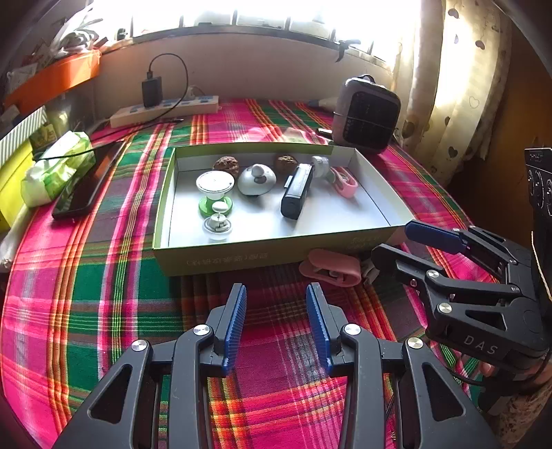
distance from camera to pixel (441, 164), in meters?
Roughly 0.692 m from the viewpoint.

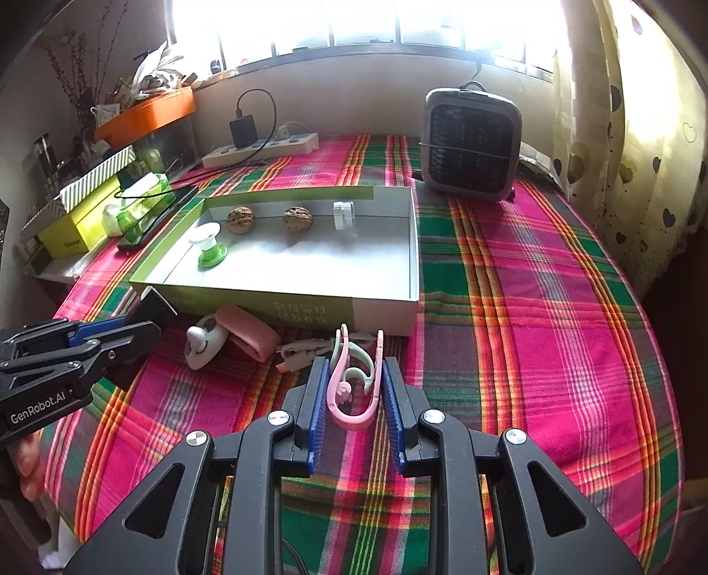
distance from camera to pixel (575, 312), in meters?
Roughly 0.173 m from the viewpoint.

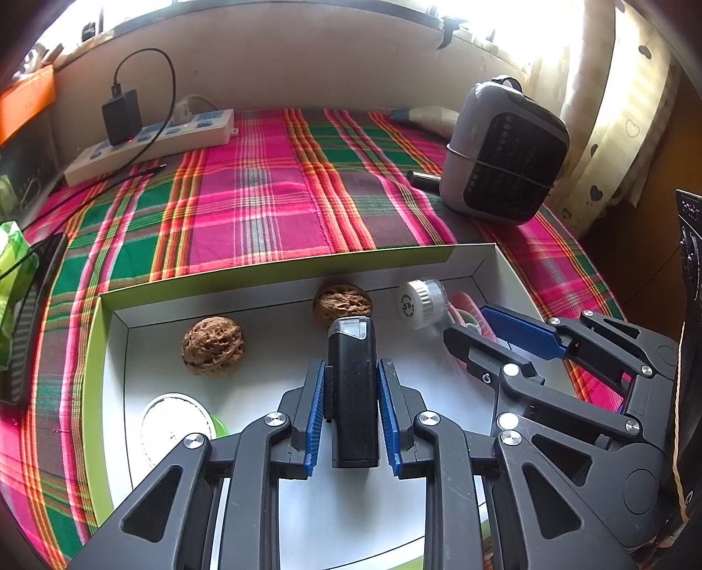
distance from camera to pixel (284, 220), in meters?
Roughly 0.190 m from the viewpoint.

